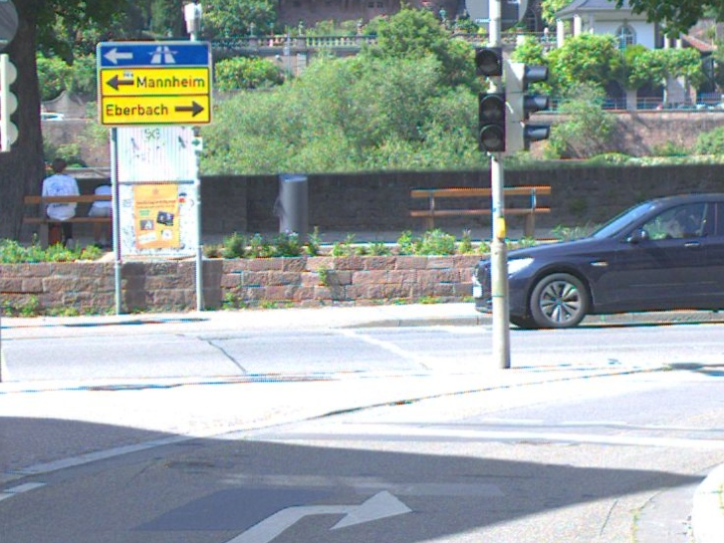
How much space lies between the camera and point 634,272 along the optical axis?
132 feet

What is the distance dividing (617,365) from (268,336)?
20.3 ft

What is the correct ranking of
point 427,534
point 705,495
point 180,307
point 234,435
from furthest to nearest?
point 180,307 > point 234,435 > point 705,495 > point 427,534

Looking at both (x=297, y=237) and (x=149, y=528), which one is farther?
(x=297, y=237)

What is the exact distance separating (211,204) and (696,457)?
23.2 metres

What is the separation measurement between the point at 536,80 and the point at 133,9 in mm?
21875

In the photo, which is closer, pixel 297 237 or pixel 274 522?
pixel 274 522

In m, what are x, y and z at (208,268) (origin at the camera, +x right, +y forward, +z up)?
(-2.04, 45.56, 0.04)

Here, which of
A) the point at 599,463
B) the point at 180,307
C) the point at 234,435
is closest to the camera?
the point at 599,463

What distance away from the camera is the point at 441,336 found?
36.9m

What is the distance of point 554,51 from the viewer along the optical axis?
32.7 m

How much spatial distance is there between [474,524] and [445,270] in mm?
27390

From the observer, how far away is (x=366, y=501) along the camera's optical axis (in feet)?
65.0

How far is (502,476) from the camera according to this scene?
21.5m

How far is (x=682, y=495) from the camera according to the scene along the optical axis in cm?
2025

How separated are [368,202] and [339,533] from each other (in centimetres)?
3729

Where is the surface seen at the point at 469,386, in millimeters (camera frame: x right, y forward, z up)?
(931, 29498, -981)

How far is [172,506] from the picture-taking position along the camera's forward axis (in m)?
19.5

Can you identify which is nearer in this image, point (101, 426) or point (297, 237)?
point (101, 426)

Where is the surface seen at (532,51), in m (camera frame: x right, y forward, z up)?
(1.62, 32.49, 2.08)

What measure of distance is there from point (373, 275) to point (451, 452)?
22.4m

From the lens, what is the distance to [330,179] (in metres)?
47.7

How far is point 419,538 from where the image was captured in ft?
58.4
